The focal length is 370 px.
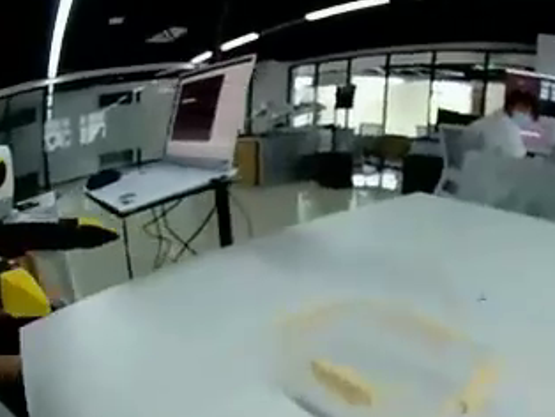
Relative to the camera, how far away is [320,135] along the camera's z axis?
5.72 metres

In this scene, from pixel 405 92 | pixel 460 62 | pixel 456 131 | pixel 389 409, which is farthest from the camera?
pixel 405 92

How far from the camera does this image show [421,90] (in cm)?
574.8

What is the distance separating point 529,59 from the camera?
4.65m

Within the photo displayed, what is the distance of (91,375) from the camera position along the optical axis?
39.0 cm

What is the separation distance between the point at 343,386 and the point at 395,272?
36.4 cm

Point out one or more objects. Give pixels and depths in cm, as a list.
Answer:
- container (386, 356): 37.6 cm

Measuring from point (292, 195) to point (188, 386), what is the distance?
4.48 meters

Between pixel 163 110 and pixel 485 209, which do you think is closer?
pixel 485 209

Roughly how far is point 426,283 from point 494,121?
191.7cm

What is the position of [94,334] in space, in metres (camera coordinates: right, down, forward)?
(-0.280, 0.161, 0.482)

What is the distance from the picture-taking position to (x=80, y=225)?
34.8 cm

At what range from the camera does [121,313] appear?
53.9cm

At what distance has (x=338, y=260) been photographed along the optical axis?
2.181 ft

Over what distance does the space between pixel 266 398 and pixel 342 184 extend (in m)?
5.02

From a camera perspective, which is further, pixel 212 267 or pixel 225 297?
pixel 212 267

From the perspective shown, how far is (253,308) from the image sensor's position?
0.52 metres

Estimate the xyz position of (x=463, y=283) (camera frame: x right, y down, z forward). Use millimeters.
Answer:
(293, 116, 531)
